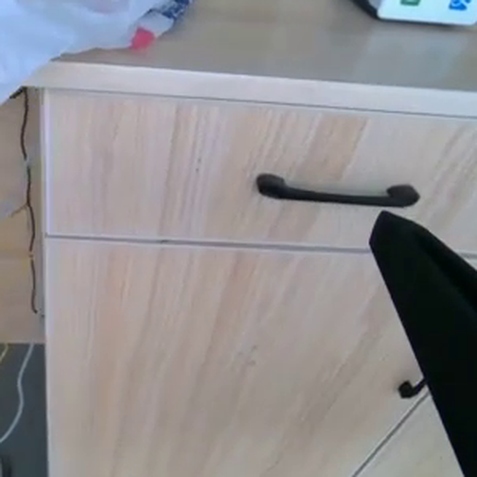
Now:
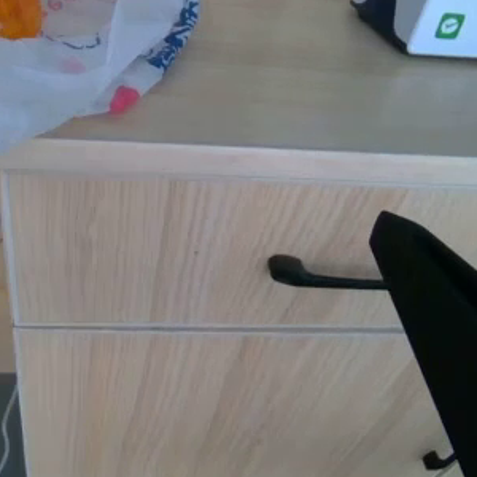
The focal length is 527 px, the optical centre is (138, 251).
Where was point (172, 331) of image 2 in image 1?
[177, 245]
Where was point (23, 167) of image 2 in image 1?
[63, 86]
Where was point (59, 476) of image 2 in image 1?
[76, 398]
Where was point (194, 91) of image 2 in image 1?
[198, 37]
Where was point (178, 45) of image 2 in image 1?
[186, 3]
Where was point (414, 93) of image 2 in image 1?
[379, 45]
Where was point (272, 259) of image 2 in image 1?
[260, 177]
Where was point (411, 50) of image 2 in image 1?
[381, 14]
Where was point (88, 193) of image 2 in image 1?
[112, 112]
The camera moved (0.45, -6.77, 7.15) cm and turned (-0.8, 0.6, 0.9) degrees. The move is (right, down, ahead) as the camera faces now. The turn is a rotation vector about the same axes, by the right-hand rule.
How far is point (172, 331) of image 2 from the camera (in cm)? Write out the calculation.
Same point in image 1: (177, 245)
Lens distortion: small
With the camera's turn undone = (177, 245) rotated by (0.8, -0.6, -0.9) degrees = (171, 237)
Parallax in y = 237 − 331 = -94 px
Pixels from centre = 237 − 251 = -14 px
Depth = (focal length × move down − pixels from centre × move ahead) ÷ parallax = (527 × (-6.77) − (-14) × 7.15) ÷ (-94) = (-3567.79 − (-100.1)) ÷ (-94) = -3467.69 ÷ (-94) = 36.9 cm
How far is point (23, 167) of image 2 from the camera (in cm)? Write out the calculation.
Same point in image 1: (63, 86)
Lens distortion: small
With the camera's turn undone = (63, 86) rotated by (0.8, -0.6, -0.9) degrees = (54, 79)
Parallax in y = 79 − 167 = -88 px
Pixels from centre = 79 − 251 = -172 px
Depth = (focal length × move down − pixels from centre × move ahead) ÷ parallax = (527 × (-6.77) − (-172) × 7.15) ÷ (-88) = (-3567.79 − (-1229.8)) ÷ (-88) = -2337.99 ÷ (-88) = 26.6 cm
